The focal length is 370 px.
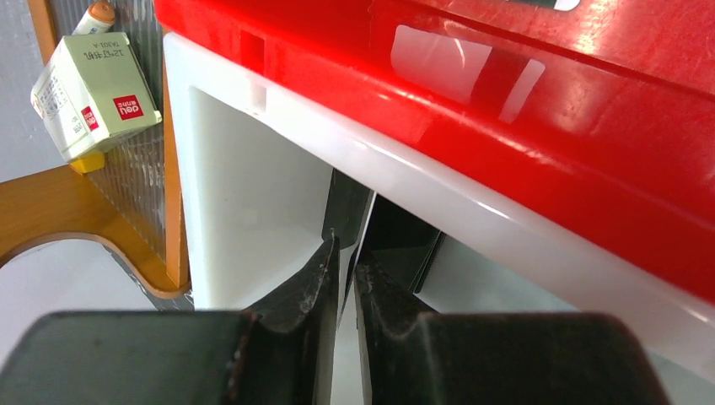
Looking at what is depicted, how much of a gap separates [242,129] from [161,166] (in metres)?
0.196

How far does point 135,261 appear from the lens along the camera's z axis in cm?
32.4

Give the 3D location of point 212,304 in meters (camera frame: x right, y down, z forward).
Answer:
(-0.055, 0.039, 0.143)

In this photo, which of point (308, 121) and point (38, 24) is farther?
point (38, 24)

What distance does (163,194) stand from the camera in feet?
0.953

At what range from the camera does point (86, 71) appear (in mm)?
197

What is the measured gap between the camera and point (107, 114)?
7.98 inches

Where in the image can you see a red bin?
(547,127)

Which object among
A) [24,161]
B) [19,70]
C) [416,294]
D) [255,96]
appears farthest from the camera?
[24,161]

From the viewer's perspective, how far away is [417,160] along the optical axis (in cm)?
6.0

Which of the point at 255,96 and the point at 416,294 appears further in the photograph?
the point at 416,294

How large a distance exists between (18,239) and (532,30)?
1.294 ft

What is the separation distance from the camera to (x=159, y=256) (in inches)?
13.17

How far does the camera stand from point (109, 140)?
22.1 centimetres

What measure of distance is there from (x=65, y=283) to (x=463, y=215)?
1.985 feet

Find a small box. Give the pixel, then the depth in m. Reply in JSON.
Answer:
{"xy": [93, 93], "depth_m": 0.198}

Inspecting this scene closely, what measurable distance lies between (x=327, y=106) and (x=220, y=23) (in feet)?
0.098

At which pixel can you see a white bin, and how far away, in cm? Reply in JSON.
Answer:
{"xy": [252, 194], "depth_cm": 13.0}

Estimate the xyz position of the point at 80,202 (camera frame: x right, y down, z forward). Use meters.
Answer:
(-0.260, -0.004, 0.347)

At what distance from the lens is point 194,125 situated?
0.098 metres
